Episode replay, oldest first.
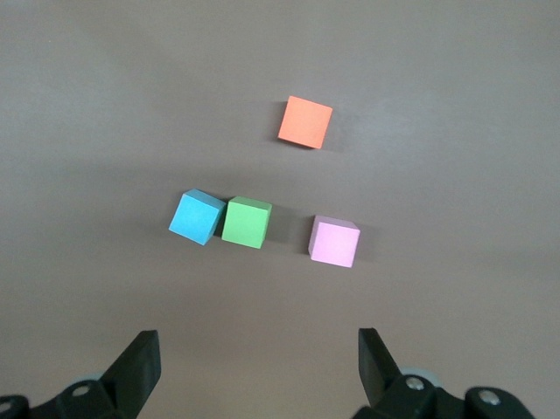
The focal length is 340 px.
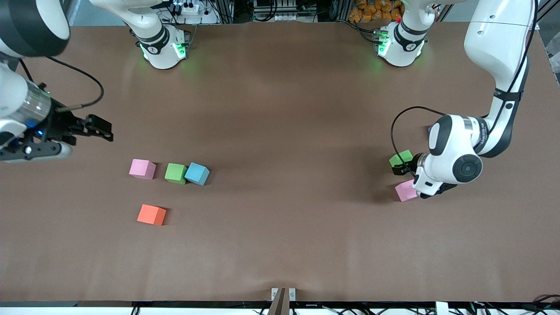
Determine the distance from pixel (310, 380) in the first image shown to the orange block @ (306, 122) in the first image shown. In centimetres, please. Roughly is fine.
Just about 45 cm.
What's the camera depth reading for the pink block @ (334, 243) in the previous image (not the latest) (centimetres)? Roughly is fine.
50 cm, roughly.
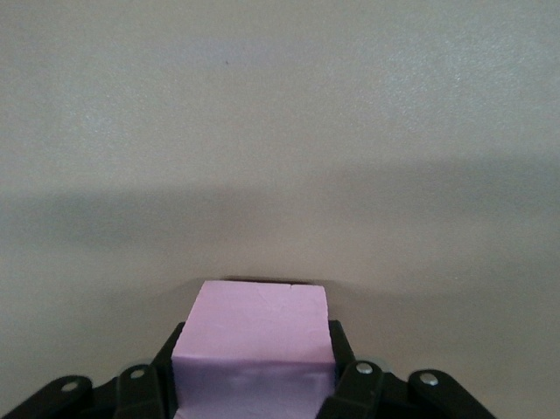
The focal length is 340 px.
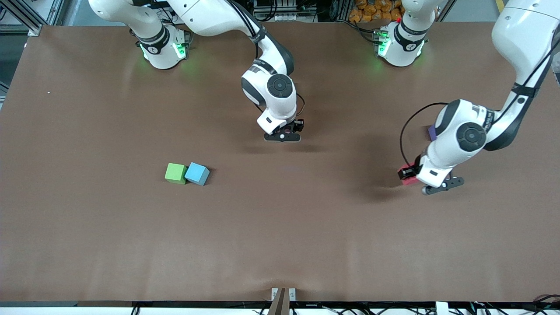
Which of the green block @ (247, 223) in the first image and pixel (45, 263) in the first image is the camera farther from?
Pixel (45, 263) in the first image is more distant.
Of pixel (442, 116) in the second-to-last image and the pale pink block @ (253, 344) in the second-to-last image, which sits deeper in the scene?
Pixel (442, 116) in the second-to-last image is further.
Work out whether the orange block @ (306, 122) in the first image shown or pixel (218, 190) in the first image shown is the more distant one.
Probably pixel (218, 190) in the first image shown.
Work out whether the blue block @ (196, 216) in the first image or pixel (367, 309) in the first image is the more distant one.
Pixel (367, 309) in the first image is the more distant one.
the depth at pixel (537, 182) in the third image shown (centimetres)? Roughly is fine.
Estimated at 17 cm.
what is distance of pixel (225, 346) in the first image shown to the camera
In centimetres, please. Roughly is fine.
Around 60 cm.
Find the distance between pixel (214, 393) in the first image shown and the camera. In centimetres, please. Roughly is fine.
It's roughly 62 cm from the lens.
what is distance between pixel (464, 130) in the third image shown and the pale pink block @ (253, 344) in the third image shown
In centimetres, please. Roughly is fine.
Around 14 cm.
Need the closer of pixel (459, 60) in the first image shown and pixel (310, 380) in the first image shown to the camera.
Pixel (459, 60) in the first image shown.
